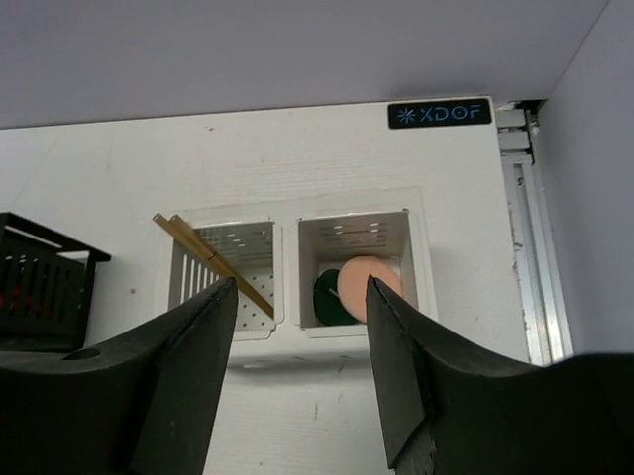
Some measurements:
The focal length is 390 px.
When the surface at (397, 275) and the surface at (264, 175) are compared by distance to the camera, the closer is the surface at (397, 275).
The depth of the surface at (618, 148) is 31.0 centimeters.
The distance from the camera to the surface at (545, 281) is 38.0 centimeters.
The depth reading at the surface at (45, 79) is 42.4 centimeters.
